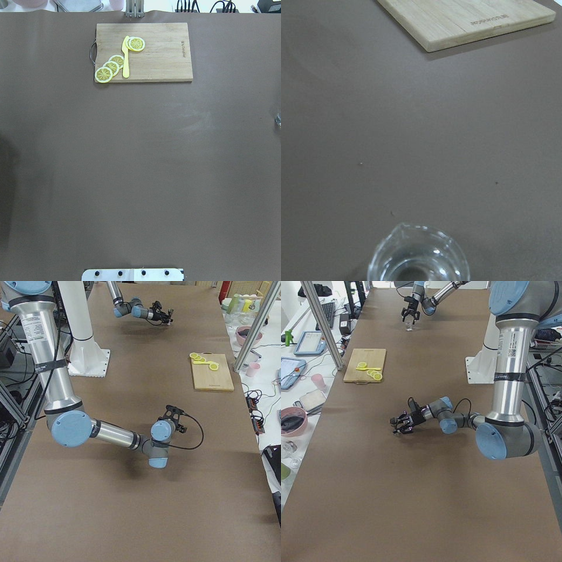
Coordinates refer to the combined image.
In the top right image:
the depth at the spot at (380,66) in mm?

365

The spot at (520,134) — depth in mm?

286

Work out how far the spot at (439,90) is from the spot at (453,234). Use mm.

182

Am I right that the spot at (506,182) is closer to the camera than the spot at (519,122), or not? Return a boolean.

True

